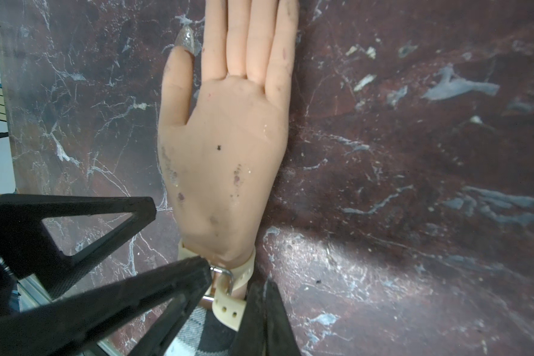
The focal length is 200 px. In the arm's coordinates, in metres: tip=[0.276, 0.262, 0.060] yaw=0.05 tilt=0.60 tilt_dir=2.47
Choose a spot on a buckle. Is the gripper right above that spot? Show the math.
Buckle: pixel (224, 272)
Where the gripper would land: (297, 250)
Gap right in the picture ≈ -0.029 m
Gap up in the picture ≈ -0.002 m
Picture right, in the arm's axes = (cos(yaw), sin(yaw)) = (cos(0.05), sin(0.05)) = (0.999, 0.050)
Picture up, in the arm's axes = (-sin(yaw), cos(yaw)) = (-0.050, 0.999)
Move = gap right × picture right + gap up × picture up = -0.029 × (0.999, 0.050) + (-0.002) × (-0.050, 0.999) = (-0.029, -0.003) m
New position = tip + move = (0.276, 0.262) + (-0.029, -0.003) = (0.247, 0.259) m
Distance to move = √((-0.029)² + (-0.003)²) = 0.029 m
Lined up (within 0.02 m)? 0.029 ≥ 0.02, so no
